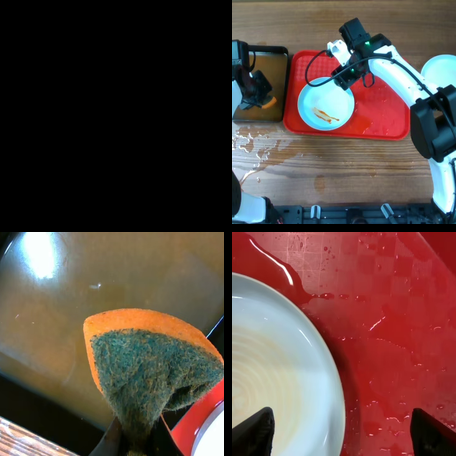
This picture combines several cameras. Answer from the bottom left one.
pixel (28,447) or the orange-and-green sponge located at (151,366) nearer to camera The orange-and-green sponge located at (151,366)
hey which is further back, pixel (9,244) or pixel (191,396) Pixel (9,244)
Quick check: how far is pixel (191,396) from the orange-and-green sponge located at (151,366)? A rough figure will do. 3 cm
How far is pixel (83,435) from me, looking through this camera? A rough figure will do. 17 cm
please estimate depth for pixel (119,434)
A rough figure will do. 7 cm
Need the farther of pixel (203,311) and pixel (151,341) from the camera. Pixel (203,311)
